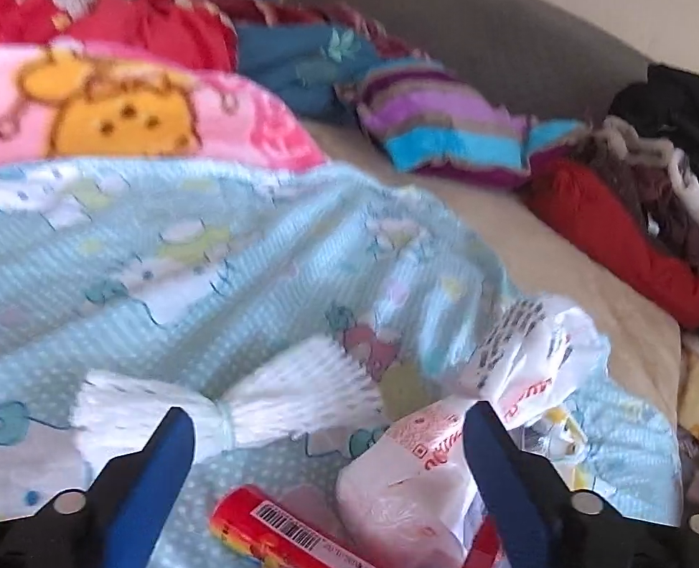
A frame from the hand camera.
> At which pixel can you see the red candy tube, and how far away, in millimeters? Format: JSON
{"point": [324, 555], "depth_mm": 141}
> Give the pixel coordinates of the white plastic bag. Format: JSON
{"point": [405, 483]}
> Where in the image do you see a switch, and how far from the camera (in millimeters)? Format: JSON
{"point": null, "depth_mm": null}
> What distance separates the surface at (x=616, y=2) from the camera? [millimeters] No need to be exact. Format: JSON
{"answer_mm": 1244}
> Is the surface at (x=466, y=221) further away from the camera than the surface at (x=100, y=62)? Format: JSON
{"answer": true}
